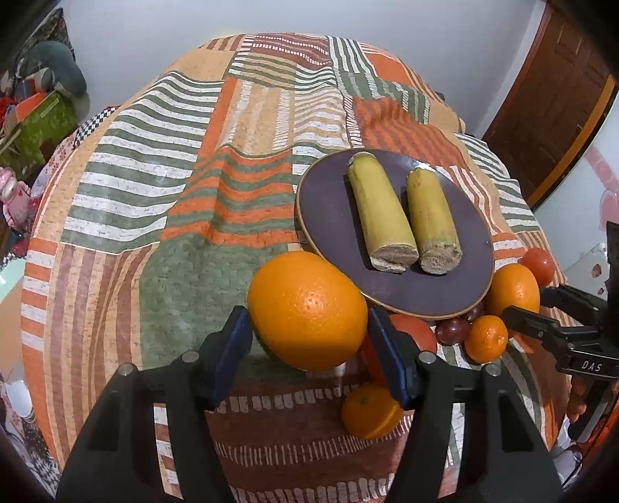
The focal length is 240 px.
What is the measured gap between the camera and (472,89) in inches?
48.25

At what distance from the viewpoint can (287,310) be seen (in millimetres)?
95

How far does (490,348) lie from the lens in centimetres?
12.1

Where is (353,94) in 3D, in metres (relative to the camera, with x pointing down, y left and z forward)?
(-0.267, -0.074, 0.342)

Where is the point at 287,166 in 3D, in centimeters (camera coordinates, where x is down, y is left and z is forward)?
(-7.7, 2.2, 21.1)

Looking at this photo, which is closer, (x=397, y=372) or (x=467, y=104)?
(x=397, y=372)

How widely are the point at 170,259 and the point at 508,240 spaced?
1.140 feet

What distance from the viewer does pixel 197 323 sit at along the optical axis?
122 mm

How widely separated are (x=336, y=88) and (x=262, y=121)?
0.144m

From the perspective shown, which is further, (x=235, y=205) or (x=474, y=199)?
(x=474, y=199)

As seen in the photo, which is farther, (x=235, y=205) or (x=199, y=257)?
(x=235, y=205)

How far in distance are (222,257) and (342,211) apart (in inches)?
3.91

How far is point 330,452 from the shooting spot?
95mm

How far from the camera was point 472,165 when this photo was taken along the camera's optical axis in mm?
288

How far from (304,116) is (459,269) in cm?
24.6

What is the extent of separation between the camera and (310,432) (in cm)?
10.3

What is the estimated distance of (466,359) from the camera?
0.137m
